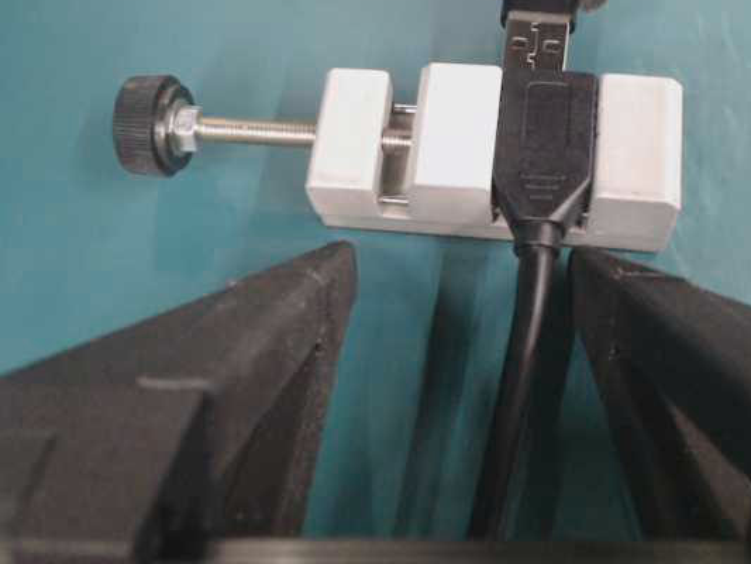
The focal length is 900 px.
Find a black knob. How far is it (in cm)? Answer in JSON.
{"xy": [148, 99], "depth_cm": 16.7}
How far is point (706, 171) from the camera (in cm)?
18.2
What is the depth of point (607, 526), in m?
0.16
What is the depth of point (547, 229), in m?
0.15
